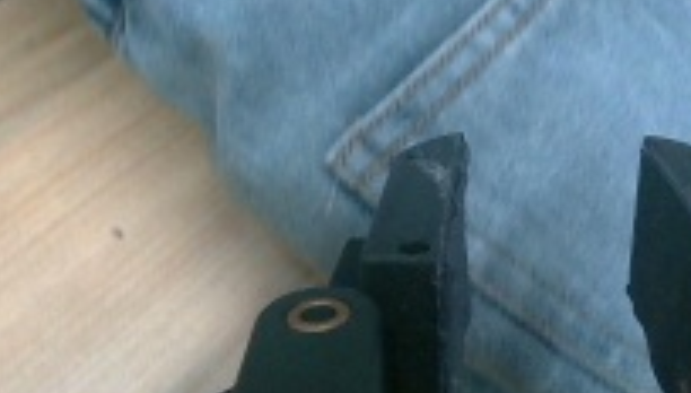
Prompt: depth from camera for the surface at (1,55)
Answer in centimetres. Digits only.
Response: 20.6

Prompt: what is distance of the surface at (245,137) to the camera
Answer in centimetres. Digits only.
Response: 14.6

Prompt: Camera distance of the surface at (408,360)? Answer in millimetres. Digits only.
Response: 80

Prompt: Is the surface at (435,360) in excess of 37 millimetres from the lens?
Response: Yes

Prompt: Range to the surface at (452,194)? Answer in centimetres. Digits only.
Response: 9.1

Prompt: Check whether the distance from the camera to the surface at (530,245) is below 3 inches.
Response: No

